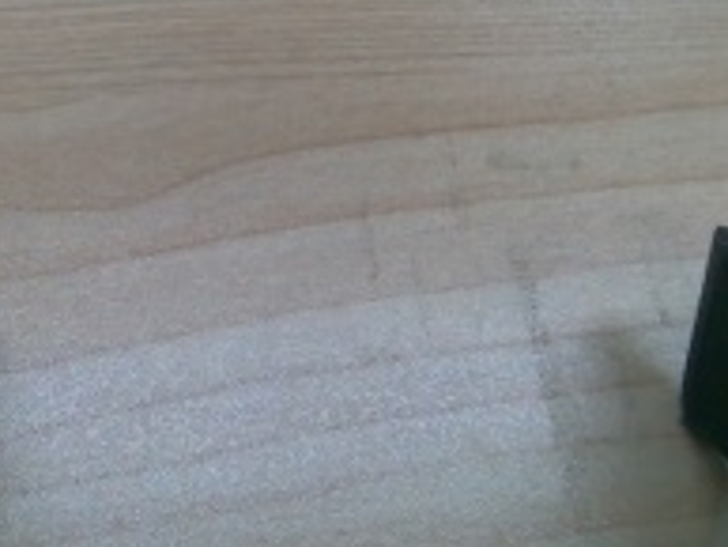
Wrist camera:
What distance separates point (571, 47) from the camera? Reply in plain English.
The camera sees point (571, 47) at a depth of 130 mm.
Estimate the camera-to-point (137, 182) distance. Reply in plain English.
Point (137, 182) lies at roughly 110 mm from the camera.
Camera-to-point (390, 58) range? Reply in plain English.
Measured from the camera, point (390, 58) is 124 mm away.
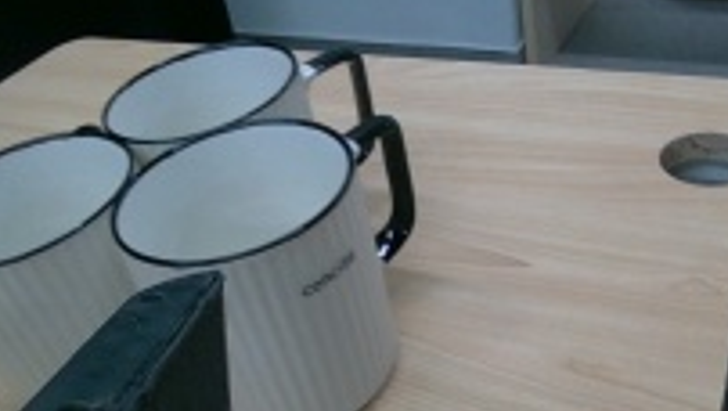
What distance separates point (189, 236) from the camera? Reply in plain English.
The camera sees point (189, 236) at a depth of 304 mm.
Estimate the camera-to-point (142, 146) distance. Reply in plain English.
Point (142, 146) lies at roughly 316 mm from the camera.
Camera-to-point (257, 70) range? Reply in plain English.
Measured from the camera, point (257, 70) is 371 mm away.
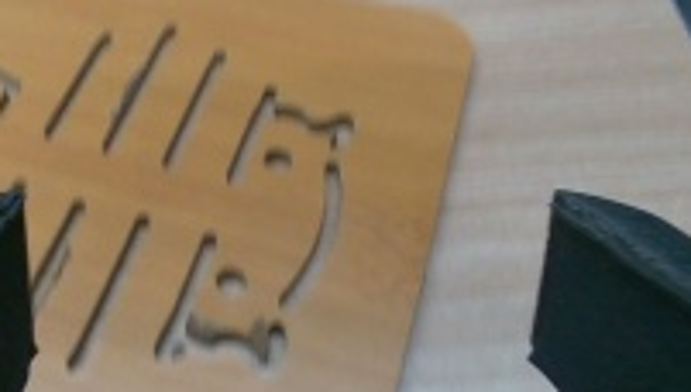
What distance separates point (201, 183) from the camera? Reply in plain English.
The camera sees point (201, 183) at a depth of 161 mm.
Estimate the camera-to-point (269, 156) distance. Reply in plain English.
Point (269, 156) lies at roughly 168 mm from the camera.
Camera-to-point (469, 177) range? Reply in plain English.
Measured from the camera, point (469, 177) is 169 mm away.
